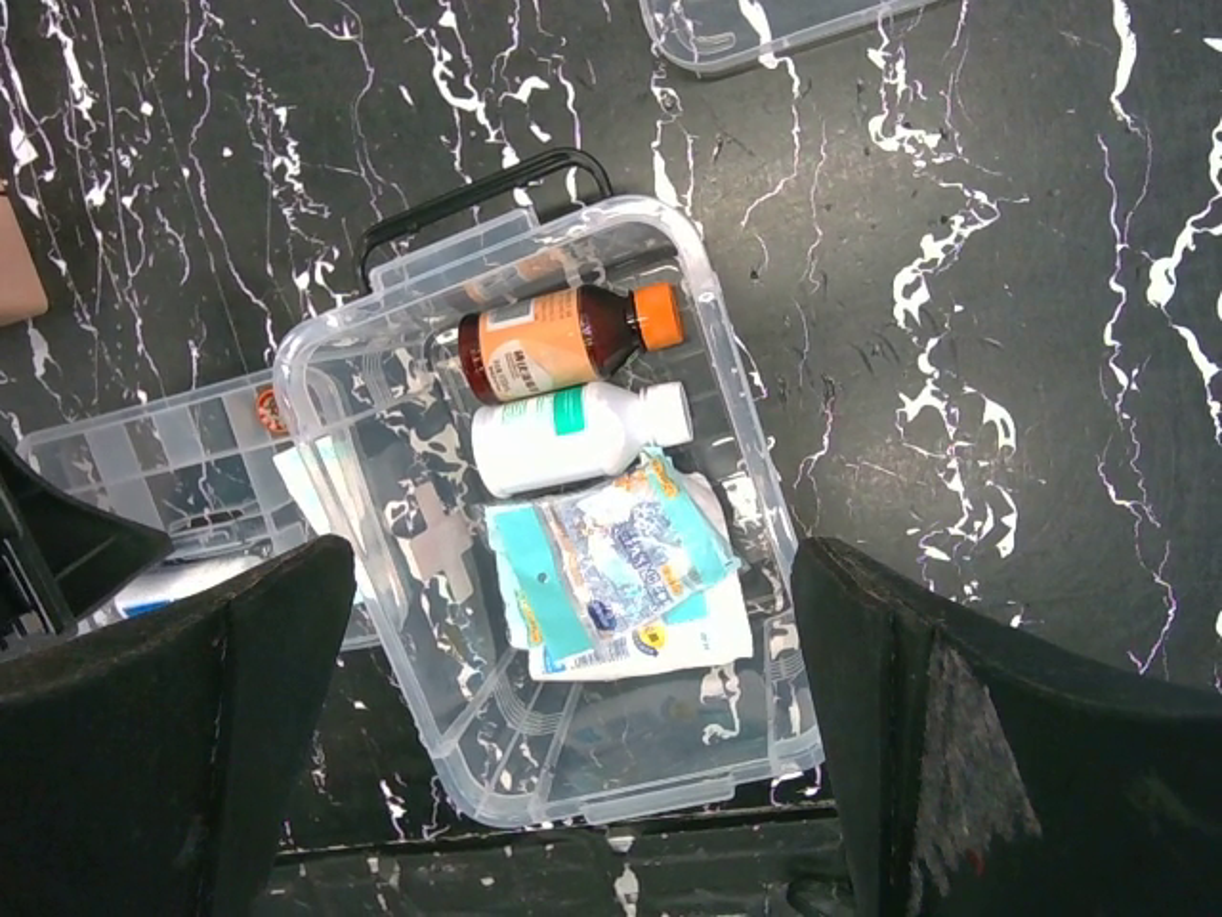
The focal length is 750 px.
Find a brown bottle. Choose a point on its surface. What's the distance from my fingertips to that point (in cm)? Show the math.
Where the fingertips would meet: pixel (571, 550), depth ~ 14.9 cm
Brown bottle: pixel (562, 339), depth ~ 33.2 cm
Forward = object depth - fingertip depth = 33.2 - 14.9 = 18.3 cm
Right of the fingertips ~ -1.4 cm
Down from the fingertips ~ -7.2 cm
Distance = sqrt(forward**2 + right**2 + down**2) = sqrt(18.3**2 + (-1.4)**2 + (-7.2)**2) = 19.7 cm
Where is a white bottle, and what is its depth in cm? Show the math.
Location: (575, 434)
Edges: (474, 457), (686, 410)
Apparent span = sqrt((686 - 474)**2 + (457 - 410)**2) = 217 px
Physical span ~ 10.1 cm
Depth = focal length * physical span / apparent span = 750 * 10.1 / 217 = 34.9 cm
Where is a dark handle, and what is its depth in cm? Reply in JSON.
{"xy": [405, 224], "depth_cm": 29.4}
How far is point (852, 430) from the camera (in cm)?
36.6
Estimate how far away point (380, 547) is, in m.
0.30
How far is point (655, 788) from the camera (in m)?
0.29
